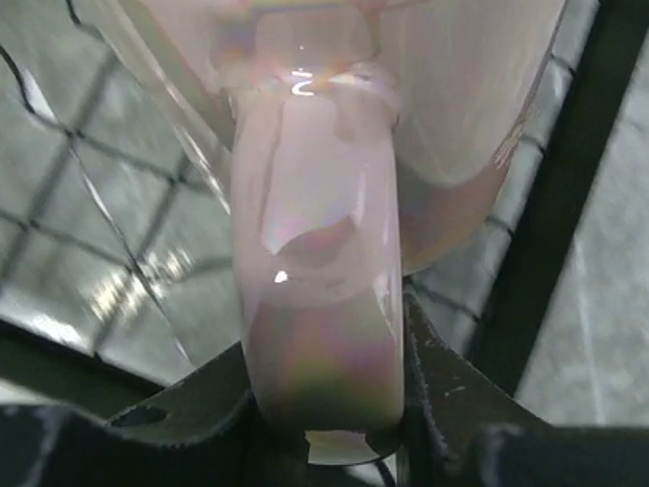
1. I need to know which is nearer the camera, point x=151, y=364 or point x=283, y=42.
Point x=283, y=42
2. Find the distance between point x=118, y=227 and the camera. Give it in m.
0.243 m
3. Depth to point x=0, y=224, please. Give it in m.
0.240 m
